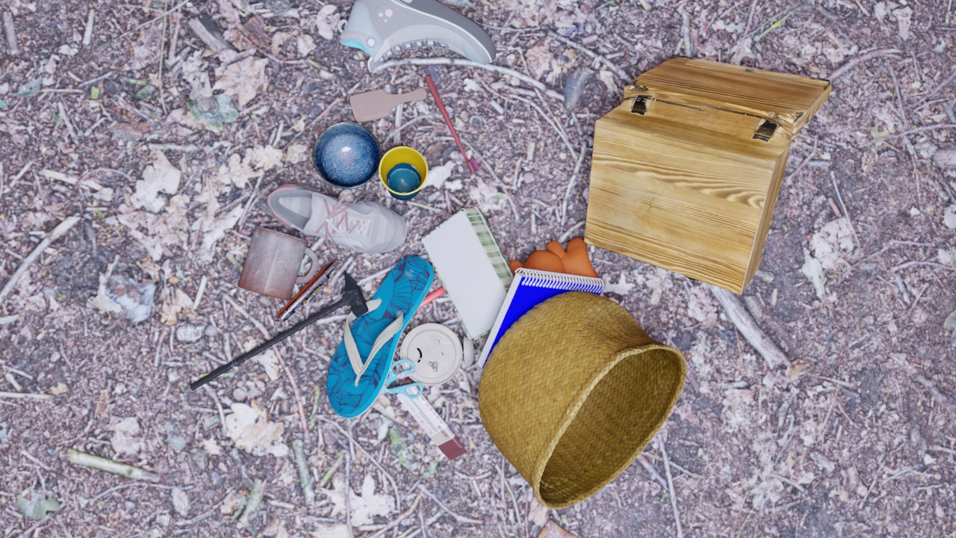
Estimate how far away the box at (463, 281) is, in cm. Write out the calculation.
Opposite edges: (439, 224), (492, 327)
Physical size across the view ≈ 19.3 cm
Size in pixels = √((492 − 439)² + (327 − 224)²) = 116 px
Focal length ≈ 690 px
Depth = focal length × physical size ÷ size in pixels = 690 × 19.3 ÷ 116 = 114.8 cm
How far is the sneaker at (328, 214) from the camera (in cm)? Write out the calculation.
Opposite edges: (267, 205), (406, 236)
Physical size across the view ≈ 23.2 cm
Size in pixels = √((406 − 267)² + (236 − 205)²) = 142 px
Depth = focal length × physical size ÷ size in pixels = 690 × 23.2 ÷ 142 = 112.7 cm
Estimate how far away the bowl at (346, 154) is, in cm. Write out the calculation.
Opposite edges: (312, 156), (381, 155)
Physical size across the view ≈ 11.7 cm
Size in pixels = √((381 − 312)² + (156 − 155)²) = 69 px
Depth = focal length × physical size ÷ size in pixels = 690 × 11.7 ÷ 69 = 117.0 cm
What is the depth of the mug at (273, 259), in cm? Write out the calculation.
Opposite edges: (248, 250), (318, 271)
Physical size across the view ≈ 12.2 cm
Size in pixels = √((318 − 248)² + (271 − 250)²) = 73 px
Depth = focal length × physical size ÷ size in pixels = 690 × 12.2 ÷ 73 = 115.3 cm
